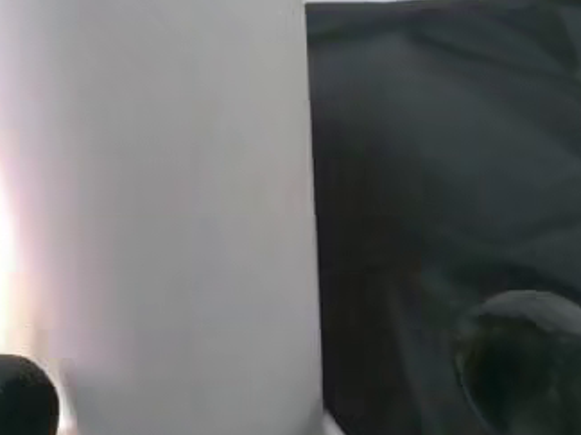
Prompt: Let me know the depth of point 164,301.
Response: 8.6 centimeters.

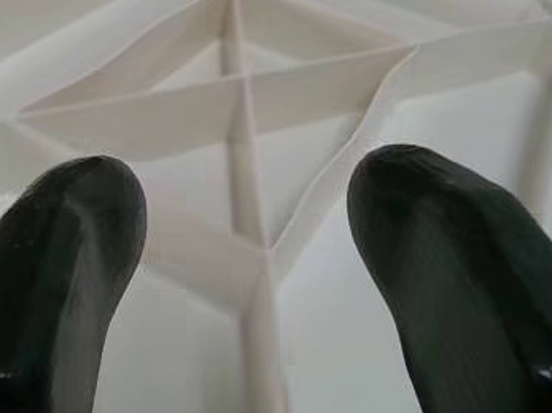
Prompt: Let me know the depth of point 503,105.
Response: 26.7 centimeters.

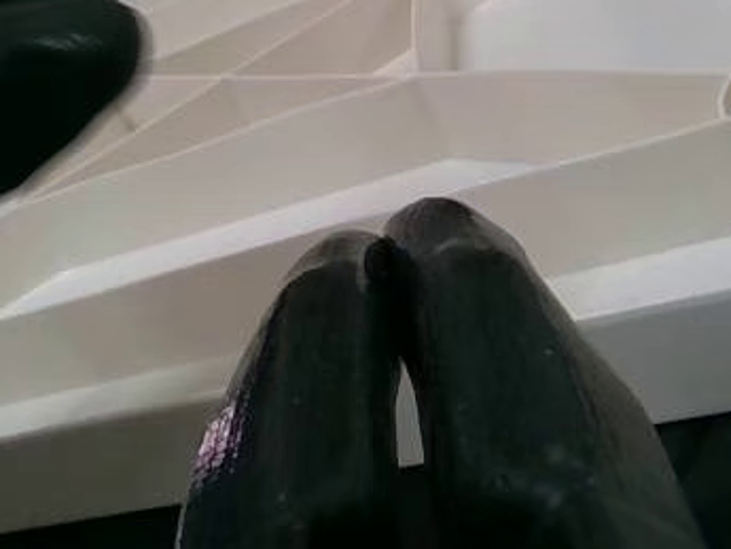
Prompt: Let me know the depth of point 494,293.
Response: 7.3 centimeters.

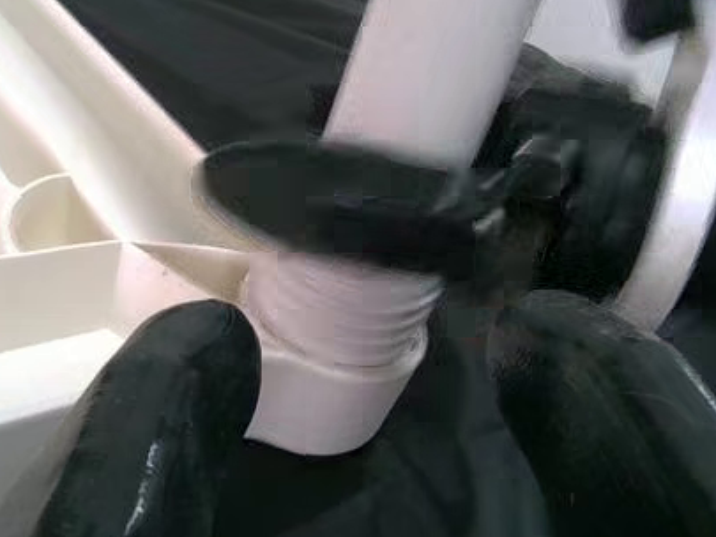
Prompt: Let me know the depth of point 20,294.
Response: 12.2 centimeters.

